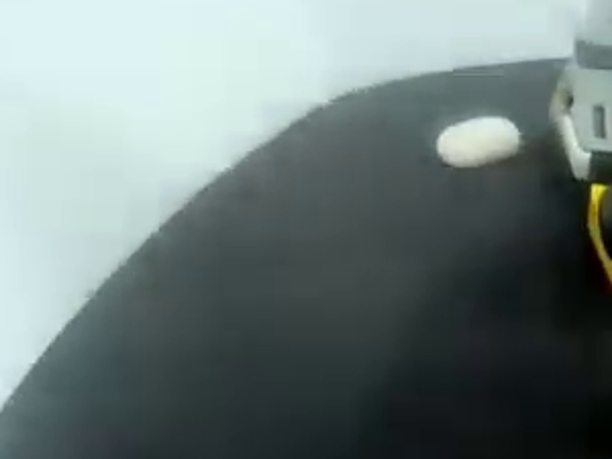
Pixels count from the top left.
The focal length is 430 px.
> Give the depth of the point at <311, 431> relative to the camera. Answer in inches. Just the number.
6.2
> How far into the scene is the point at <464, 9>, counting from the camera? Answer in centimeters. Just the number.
60.3
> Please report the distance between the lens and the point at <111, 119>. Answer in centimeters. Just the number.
52.1
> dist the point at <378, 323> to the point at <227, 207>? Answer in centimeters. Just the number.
30.4
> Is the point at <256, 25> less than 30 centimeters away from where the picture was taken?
nope
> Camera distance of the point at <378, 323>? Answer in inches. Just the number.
7.6
